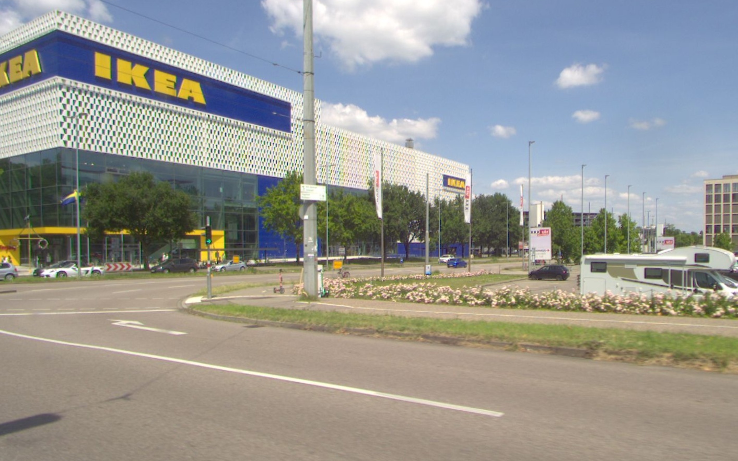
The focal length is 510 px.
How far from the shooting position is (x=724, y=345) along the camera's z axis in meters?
6.89

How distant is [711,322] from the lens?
9.88 metres

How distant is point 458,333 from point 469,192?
1860 inches

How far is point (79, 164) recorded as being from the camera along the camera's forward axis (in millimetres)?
42304

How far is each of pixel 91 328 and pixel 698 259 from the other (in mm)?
22676

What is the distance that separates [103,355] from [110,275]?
38.4m

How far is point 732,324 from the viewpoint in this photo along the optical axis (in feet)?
31.6

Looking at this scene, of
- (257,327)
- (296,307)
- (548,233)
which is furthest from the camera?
(548,233)

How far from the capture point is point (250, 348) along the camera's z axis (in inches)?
350

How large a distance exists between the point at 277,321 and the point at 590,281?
17.7 meters

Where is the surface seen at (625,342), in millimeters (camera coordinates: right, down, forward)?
(4035, 1687, 7616)

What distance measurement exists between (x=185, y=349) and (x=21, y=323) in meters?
7.19

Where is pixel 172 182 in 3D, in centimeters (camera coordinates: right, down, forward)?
(-2377, -548, 6591)

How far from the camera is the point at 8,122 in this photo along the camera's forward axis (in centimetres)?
8156

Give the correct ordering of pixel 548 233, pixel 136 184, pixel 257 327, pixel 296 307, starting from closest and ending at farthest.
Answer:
pixel 257 327 < pixel 296 307 < pixel 136 184 < pixel 548 233

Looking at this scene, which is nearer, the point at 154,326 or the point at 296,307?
the point at 154,326

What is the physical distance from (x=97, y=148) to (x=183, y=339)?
74.0m

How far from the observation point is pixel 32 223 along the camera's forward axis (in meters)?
64.1

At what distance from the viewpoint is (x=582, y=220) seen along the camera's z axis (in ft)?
216

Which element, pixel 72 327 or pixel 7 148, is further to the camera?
pixel 7 148

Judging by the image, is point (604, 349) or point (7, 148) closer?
point (604, 349)

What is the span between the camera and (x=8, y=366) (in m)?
7.70

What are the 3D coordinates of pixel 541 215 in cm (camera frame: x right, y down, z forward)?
(2595, -216, 7496)
